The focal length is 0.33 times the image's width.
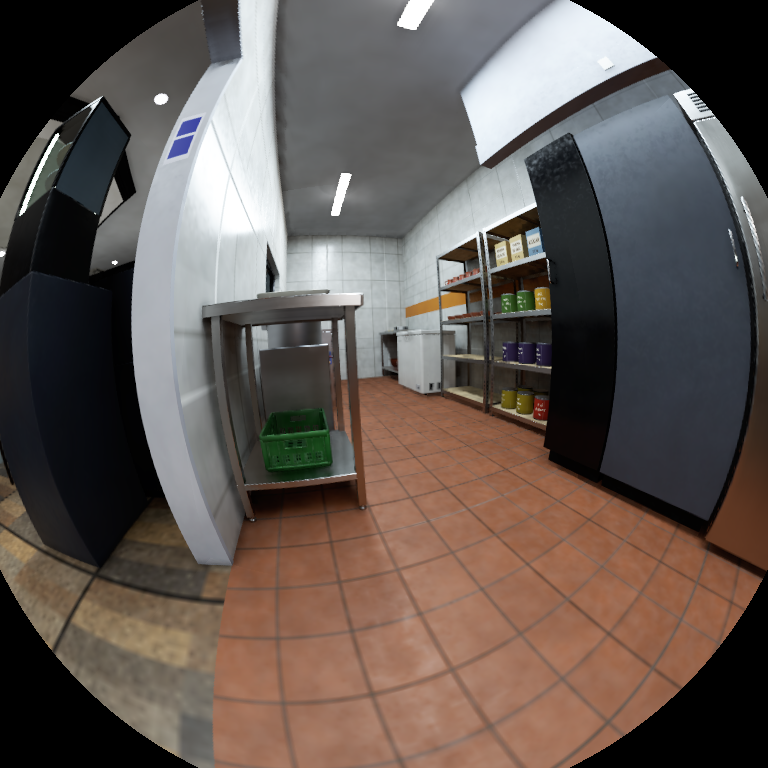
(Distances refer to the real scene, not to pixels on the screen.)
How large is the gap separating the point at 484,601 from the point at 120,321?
6.016 ft

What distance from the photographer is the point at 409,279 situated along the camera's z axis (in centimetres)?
486.9

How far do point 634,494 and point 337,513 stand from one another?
1427 mm

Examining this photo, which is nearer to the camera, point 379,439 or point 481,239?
point 379,439

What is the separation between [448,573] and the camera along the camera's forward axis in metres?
0.65

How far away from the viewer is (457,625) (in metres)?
0.45

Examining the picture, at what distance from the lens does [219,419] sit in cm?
86.9

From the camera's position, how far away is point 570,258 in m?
0.95

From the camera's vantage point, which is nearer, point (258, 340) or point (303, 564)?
point (303, 564)

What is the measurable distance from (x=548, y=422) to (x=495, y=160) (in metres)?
1.76

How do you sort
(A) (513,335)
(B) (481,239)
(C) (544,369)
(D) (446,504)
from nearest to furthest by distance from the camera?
(D) (446,504)
(C) (544,369)
(B) (481,239)
(A) (513,335)

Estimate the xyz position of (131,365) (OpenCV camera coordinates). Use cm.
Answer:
(-120.0, -8.8, 79.8)

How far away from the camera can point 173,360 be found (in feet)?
1.73

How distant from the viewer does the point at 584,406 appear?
100.5cm

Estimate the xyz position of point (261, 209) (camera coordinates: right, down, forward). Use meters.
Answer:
(-1.006, -1.433, 1.603)

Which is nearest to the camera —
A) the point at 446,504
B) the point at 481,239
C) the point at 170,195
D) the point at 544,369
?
the point at 170,195

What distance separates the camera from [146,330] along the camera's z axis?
480 mm

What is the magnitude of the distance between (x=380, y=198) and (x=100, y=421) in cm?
417.3

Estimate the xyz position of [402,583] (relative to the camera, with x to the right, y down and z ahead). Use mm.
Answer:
(58, 621, 631)

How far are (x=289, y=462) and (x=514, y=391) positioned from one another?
1.90 m

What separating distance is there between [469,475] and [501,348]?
1.84 meters

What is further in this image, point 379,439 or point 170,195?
point 379,439

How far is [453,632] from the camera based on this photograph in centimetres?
42.9
